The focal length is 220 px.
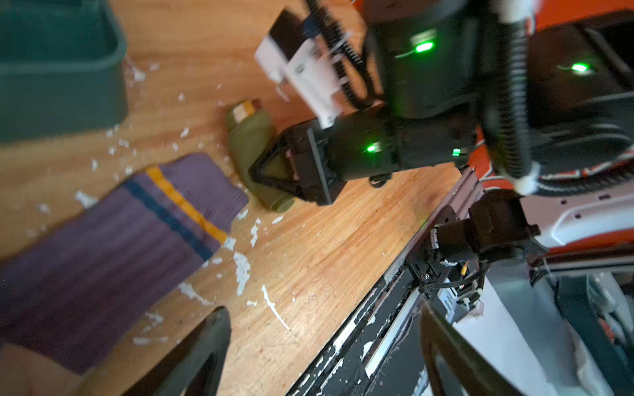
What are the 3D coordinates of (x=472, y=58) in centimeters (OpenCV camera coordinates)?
(7.6, -6.2, 11.2)

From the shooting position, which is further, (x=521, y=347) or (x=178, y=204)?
(x=521, y=347)

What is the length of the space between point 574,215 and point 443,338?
11.50 inches

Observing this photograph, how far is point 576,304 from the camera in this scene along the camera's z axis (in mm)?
555

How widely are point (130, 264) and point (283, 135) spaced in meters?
0.159

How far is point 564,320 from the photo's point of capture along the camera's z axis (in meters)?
0.557

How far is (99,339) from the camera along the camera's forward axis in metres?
0.155

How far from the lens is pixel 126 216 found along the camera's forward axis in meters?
0.187

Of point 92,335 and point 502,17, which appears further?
point 92,335

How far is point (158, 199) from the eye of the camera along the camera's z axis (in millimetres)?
203

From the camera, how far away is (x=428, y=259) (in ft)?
1.219

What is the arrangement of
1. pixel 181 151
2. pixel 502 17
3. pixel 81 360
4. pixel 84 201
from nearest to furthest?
1. pixel 502 17
2. pixel 81 360
3. pixel 84 201
4. pixel 181 151

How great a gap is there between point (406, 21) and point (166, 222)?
0.753 feet

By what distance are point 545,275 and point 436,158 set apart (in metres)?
0.660

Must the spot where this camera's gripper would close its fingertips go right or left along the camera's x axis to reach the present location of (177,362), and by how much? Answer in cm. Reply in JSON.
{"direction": "left", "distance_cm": 4.1}

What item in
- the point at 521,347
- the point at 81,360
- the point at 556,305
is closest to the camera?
the point at 81,360

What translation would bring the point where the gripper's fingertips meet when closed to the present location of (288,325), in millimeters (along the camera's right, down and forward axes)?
(-34, 79, 137)

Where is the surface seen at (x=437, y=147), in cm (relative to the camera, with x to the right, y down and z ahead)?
(8.3, -2.9, 16.0)

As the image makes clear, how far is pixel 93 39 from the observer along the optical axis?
182 mm

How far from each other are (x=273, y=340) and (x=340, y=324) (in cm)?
8.1

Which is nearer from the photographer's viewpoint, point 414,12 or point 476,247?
point 414,12

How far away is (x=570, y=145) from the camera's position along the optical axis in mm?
123

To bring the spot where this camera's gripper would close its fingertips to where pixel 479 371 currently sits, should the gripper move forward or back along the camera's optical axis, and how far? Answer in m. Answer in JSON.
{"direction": "back", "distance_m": 0.032}

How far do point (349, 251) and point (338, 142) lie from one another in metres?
0.165

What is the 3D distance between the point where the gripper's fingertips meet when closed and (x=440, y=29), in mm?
133

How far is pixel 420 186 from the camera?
1.475 ft

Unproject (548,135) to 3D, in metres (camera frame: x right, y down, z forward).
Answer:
(0.128, -0.030, 0.126)
